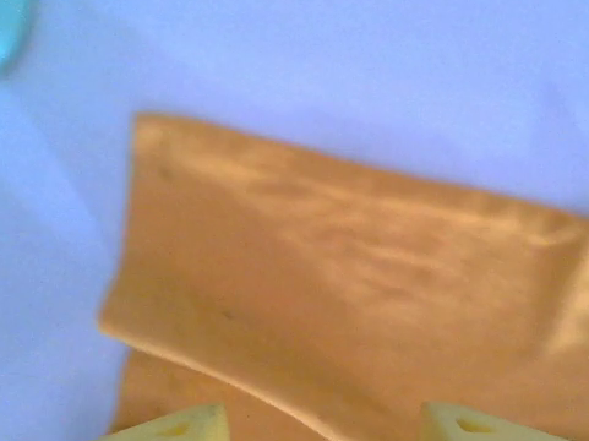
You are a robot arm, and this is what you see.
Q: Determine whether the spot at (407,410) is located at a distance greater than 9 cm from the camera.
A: yes
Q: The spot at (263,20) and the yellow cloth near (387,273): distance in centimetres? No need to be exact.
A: Close to 12 cm.
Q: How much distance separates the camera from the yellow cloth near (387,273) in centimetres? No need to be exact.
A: It's roughly 21 cm from the lens.
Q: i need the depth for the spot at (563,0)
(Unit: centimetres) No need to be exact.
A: Looks like 19 cm.
